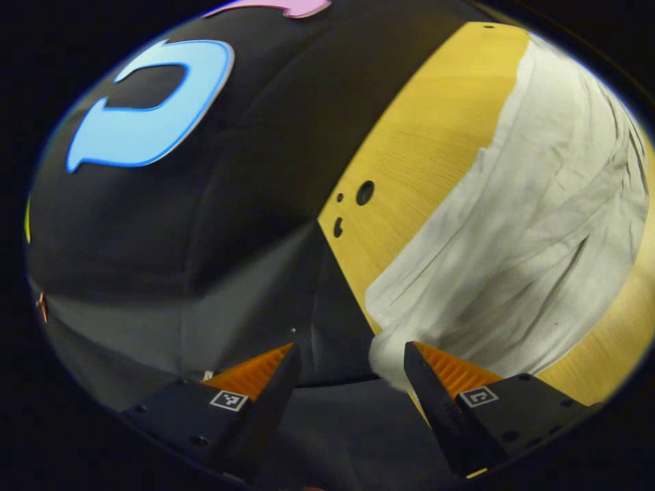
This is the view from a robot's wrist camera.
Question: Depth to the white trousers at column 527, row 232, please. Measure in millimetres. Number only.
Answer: 133

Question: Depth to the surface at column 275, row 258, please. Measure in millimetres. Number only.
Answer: 555

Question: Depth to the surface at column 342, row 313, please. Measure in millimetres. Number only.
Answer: 583

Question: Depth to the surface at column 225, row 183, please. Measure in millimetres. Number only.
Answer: 353

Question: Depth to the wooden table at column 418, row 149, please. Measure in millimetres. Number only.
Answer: 320

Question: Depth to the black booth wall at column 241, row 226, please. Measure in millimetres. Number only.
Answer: 446

